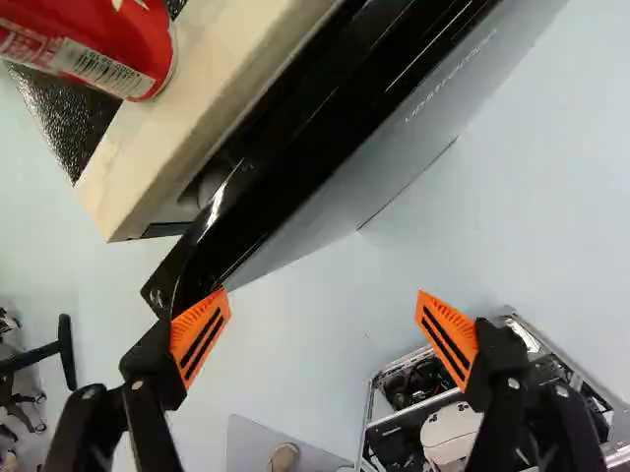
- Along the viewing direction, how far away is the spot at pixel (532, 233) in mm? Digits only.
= 756
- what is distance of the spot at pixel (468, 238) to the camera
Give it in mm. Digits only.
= 811
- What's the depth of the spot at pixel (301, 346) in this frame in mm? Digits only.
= 1046
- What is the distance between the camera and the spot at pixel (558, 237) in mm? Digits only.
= 737
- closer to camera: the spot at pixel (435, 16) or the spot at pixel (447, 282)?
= spot at pixel (435, 16)
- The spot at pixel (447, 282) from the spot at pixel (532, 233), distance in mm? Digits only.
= 302
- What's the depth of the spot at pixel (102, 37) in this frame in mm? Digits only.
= 118
